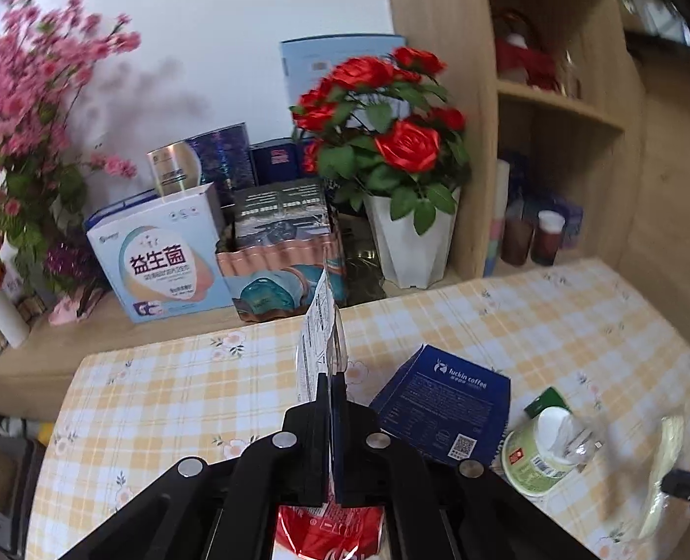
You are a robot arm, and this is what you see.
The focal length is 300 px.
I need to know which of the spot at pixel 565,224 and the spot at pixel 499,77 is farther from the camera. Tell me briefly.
The spot at pixel 565,224 is further away.
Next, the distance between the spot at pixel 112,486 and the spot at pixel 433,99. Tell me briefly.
That's roughly 75.5 cm.
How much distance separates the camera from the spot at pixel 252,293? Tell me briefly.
Its depth is about 48.0 cm.
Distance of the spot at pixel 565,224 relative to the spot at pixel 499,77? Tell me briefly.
Best guess: 44.2 cm.
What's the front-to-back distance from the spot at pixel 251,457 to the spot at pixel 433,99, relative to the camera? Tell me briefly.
The spot at pixel 433,99 sits 37.8 cm further back.
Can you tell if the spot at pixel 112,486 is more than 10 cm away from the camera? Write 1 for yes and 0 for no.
1
